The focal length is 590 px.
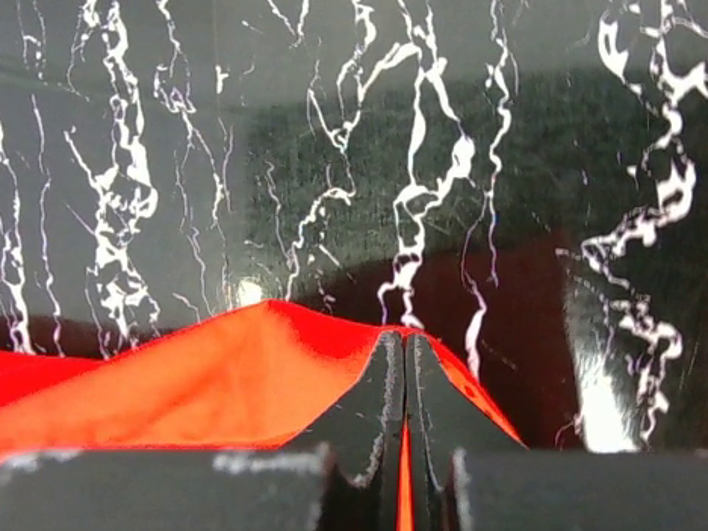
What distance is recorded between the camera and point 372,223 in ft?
1.103

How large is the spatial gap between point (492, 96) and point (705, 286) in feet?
0.460

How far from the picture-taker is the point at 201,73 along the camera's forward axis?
373 mm

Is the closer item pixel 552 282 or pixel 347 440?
pixel 347 440

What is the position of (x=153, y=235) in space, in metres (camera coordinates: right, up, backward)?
(-0.132, 0.020, -0.407)

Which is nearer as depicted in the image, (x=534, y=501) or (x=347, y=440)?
(x=534, y=501)

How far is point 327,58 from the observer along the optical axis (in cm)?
33.5

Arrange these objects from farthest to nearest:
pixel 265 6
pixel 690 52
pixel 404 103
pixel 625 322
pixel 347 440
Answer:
1. pixel 265 6
2. pixel 404 103
3. pixel 625 322
4. pixel 690 52
5. pixel 347 440

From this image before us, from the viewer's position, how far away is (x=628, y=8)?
265mm

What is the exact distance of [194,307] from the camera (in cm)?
40.0

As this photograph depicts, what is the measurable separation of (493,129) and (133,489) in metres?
0.291

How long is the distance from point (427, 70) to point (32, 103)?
29.3cm

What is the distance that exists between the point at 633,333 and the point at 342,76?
0.679 ft

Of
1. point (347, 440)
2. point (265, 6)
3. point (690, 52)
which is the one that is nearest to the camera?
point (347, 440)

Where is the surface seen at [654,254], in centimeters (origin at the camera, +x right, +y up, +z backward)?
(14.5, 0.5, -27.4)

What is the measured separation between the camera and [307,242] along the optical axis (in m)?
0.356

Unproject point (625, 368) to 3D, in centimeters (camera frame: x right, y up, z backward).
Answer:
(13.7, -5.2, -28.6)

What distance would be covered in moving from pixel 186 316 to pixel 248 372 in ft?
0.265

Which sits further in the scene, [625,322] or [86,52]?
[86,52]

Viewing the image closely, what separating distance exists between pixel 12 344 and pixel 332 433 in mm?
475

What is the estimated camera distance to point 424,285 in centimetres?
32.8

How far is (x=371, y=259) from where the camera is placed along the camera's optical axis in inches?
13.38

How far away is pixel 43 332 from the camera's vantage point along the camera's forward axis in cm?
46.6
